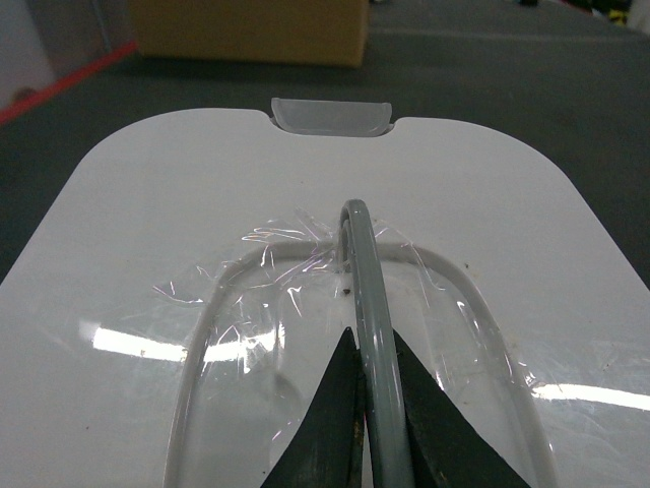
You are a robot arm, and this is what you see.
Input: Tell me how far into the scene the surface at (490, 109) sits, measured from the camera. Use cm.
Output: 68.1 cm
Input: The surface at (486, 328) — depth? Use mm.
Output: 134 mm
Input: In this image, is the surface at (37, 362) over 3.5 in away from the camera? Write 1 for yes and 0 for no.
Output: 1
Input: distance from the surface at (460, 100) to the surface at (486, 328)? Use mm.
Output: 670 mm
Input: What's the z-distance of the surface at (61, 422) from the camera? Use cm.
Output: 10.8 cm
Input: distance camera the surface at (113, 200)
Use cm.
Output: 17.0 cm
